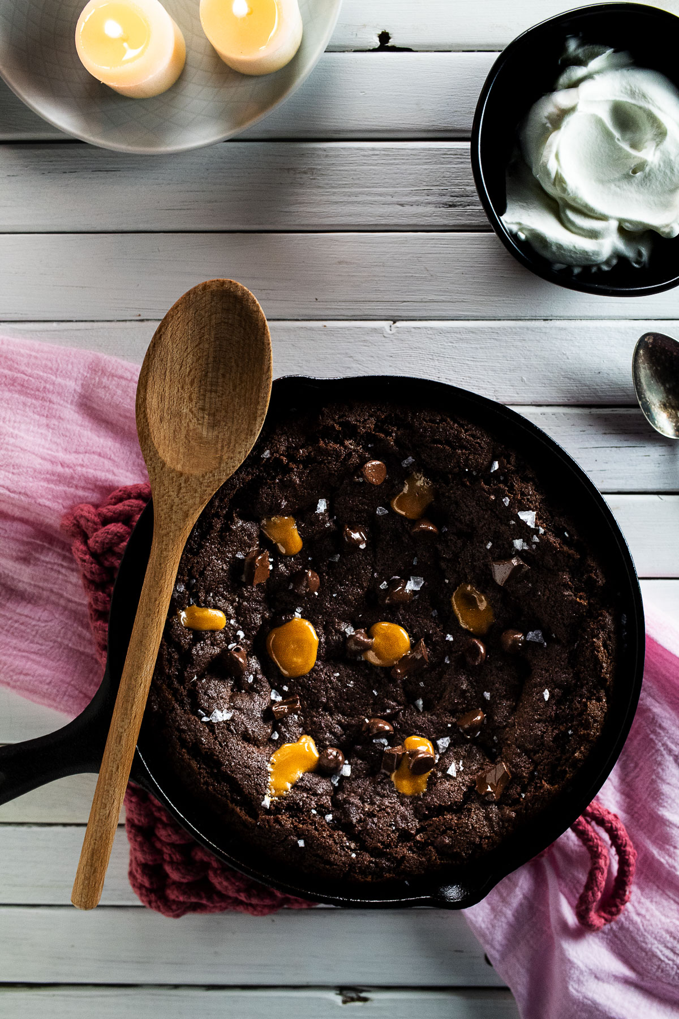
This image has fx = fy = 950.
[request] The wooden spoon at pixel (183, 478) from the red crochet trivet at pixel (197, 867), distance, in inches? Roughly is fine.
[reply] Approx. 8 inches.
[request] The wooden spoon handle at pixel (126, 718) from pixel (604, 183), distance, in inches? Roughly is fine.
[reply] Approx. 14 inches.
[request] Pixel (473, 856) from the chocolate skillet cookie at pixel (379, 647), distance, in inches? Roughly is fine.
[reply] Approx. 4 inches.
